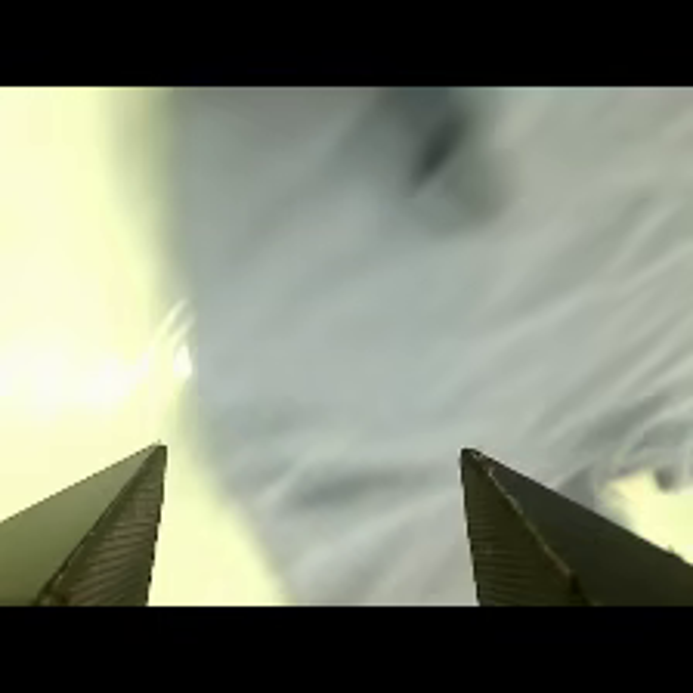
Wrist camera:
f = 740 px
Of pixel <558, 295> and pixel <434, 249>, which sits deeper in the scene?
=> pixel <558, 295>
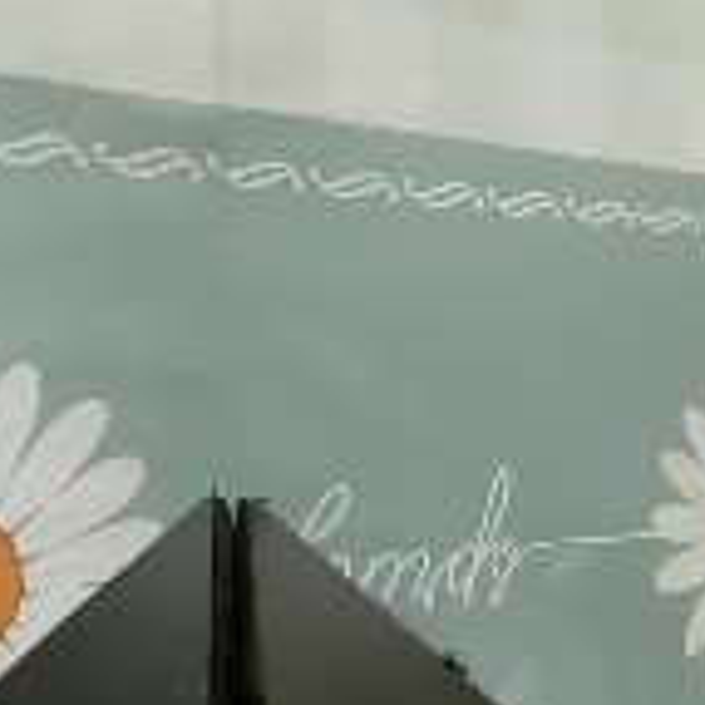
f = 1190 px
Of pixel <633, 480> and pixel <248, 204>, which sits deeper in the scene?
=> pixel <633, 480>
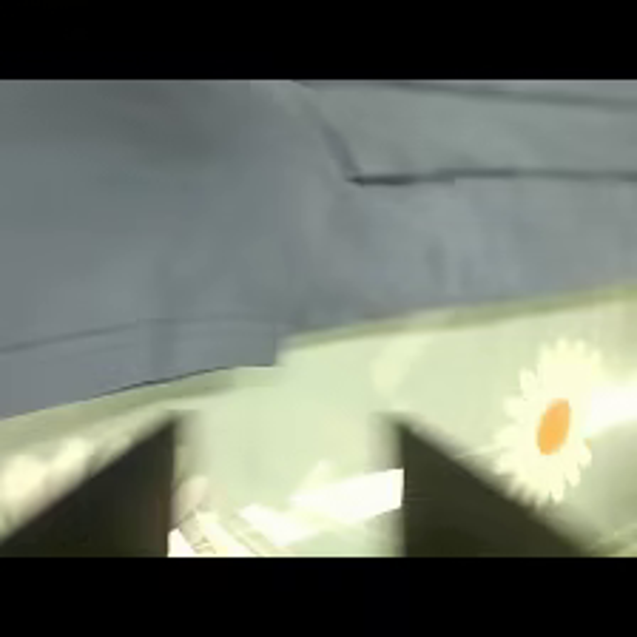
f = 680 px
Of pixel <524, 206> and pixel <29, 322>, which sits deeper in the scene?
=> pixel <524, 206>
